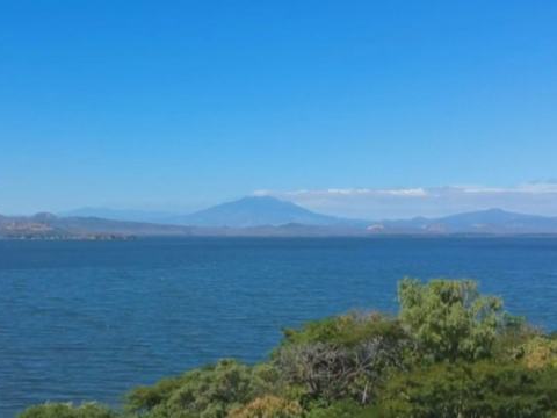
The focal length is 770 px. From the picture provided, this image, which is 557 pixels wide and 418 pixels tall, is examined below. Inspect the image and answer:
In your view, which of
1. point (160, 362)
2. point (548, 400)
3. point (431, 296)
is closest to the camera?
point (548, 400)

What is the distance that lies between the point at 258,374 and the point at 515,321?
15071 millimetres

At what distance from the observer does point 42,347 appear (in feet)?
188

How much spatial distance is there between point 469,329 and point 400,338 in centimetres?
293

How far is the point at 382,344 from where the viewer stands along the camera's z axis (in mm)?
29469

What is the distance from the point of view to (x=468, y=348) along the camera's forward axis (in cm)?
2756

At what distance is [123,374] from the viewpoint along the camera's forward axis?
160 ft

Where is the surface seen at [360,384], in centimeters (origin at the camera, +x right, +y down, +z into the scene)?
(303, 650, 2856)

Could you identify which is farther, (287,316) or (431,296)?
(287,316)

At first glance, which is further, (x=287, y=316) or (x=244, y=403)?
(x=287, y=316)

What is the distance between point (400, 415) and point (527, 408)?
3778 mm

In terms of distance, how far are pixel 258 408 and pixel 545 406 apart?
8894 mm

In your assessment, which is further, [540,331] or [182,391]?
[540,331]

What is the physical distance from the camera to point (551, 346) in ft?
104

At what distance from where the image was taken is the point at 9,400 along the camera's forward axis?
41.8m

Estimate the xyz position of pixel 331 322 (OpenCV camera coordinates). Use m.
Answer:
(2.20, 4.71, 32.12)

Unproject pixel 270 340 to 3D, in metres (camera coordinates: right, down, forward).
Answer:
(-0.57, 10.04, 58.99)

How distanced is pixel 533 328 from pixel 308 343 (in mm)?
16128

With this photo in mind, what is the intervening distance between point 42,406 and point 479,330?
51.1 feet

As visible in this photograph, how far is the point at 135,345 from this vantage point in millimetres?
58373

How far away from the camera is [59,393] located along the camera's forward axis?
142 ft

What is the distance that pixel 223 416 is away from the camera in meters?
27.3

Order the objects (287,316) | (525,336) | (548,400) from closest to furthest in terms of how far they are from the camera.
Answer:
(548,400), (525,336), (287,316)
